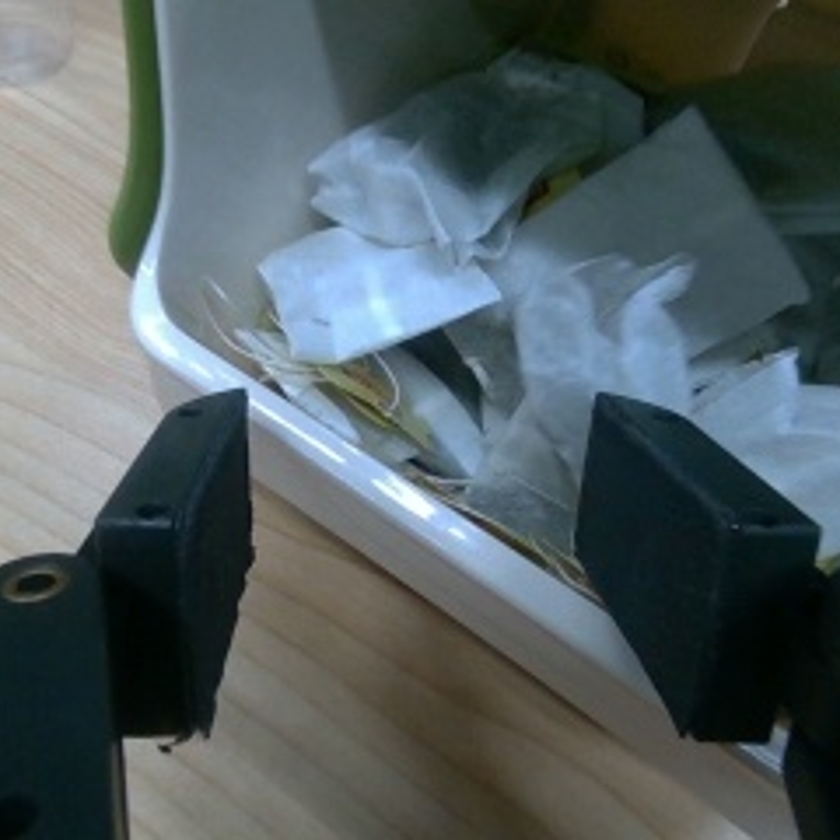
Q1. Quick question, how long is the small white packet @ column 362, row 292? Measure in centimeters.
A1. Around 3.2 centimetres

